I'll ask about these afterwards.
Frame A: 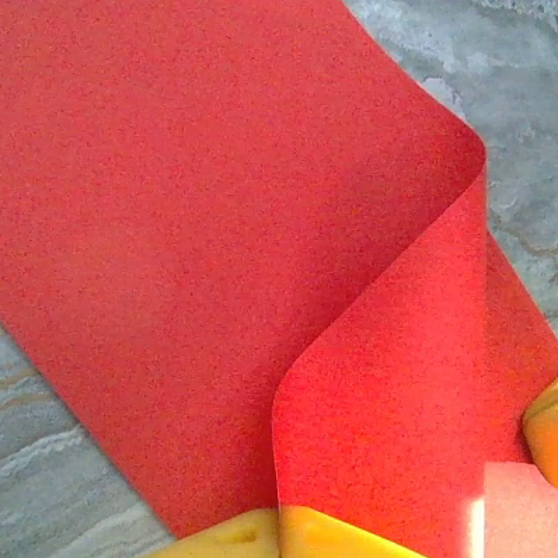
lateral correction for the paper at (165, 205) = Left.
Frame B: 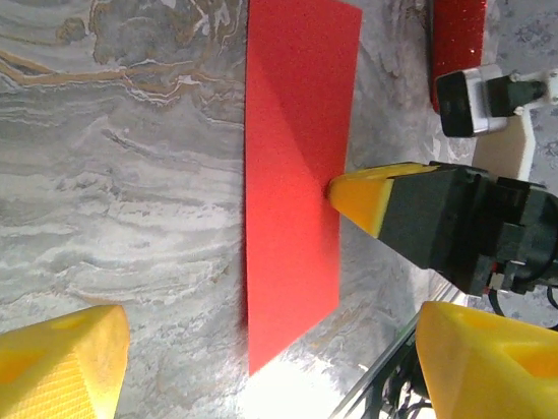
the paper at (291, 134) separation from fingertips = 13 cm.
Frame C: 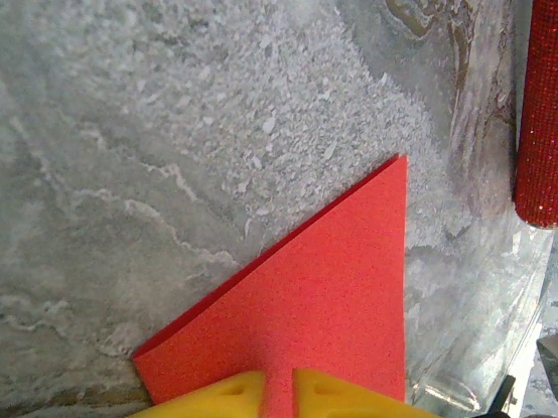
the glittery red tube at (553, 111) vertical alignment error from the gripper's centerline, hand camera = Up: 5 cm.
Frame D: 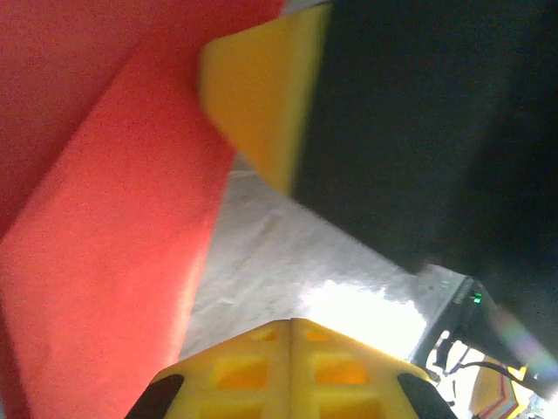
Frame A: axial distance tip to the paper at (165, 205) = 3 cm.
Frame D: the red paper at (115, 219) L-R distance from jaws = Left: 4 cm.
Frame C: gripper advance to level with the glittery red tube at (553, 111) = 14 cm.
